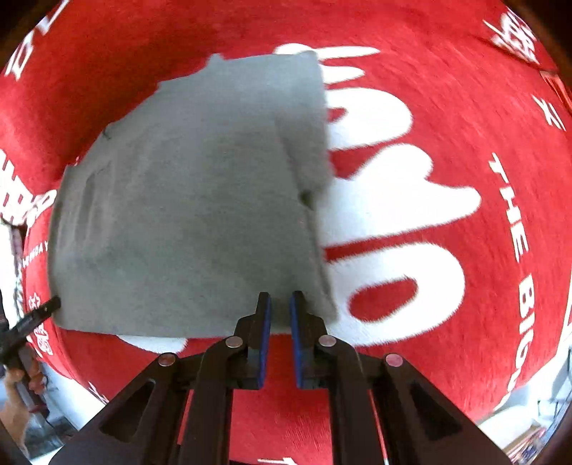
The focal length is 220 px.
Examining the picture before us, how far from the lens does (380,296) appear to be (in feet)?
0.436

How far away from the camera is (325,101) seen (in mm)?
159

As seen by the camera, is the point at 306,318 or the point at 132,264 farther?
the point at 132,264

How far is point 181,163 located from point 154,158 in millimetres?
42

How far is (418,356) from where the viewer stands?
4.73 inches

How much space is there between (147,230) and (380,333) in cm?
20.8

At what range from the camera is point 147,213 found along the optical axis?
0.570 feet

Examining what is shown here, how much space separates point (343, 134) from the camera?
0.155m

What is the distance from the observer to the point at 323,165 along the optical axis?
5.95 inches

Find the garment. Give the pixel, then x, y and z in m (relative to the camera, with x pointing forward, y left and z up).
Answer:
(186, 200), at (0.167, 0.079, 0.035)

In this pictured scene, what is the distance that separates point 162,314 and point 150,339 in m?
0.036

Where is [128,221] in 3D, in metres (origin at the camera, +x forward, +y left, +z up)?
(0.178, 0.152, 0.021)

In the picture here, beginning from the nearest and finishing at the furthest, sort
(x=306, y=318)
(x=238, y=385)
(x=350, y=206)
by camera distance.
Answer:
(x=238, y=385) → (x=306, y=318) → (x=350, y=206)

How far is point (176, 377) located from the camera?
0.205ft

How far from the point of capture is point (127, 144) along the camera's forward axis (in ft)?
0.652

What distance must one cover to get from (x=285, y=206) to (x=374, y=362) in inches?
4.41

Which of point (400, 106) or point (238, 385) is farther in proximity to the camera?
point (400, 106)

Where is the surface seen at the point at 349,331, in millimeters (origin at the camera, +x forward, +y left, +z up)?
(134, -45, -59)

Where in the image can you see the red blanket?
(465, 107)
